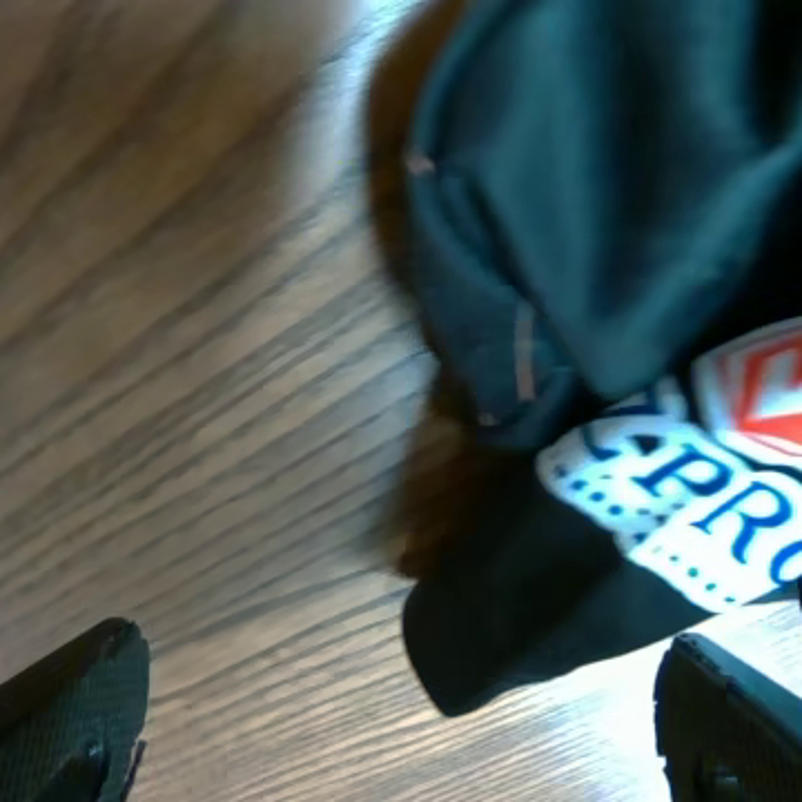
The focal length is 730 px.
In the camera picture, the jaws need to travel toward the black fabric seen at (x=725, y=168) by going up.
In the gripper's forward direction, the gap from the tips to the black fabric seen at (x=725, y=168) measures 0.006 m.
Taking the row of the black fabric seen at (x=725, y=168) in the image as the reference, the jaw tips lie below it.
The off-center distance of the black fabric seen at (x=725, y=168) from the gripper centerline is 0.033 m to the right.
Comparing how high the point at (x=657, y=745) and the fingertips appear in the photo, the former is lower.
